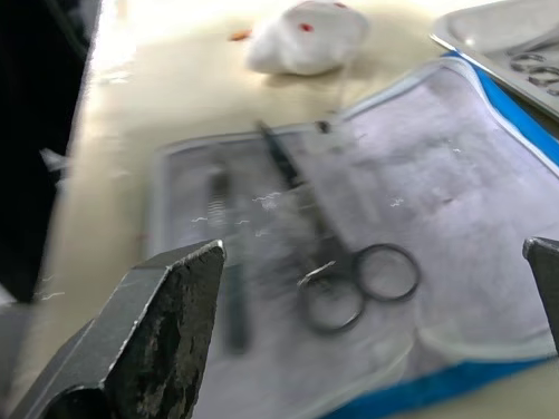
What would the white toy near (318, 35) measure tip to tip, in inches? 3.3 inches
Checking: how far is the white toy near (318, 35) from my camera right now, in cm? 27.8 centimetres
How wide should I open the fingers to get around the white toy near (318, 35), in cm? 4.7 centimetres
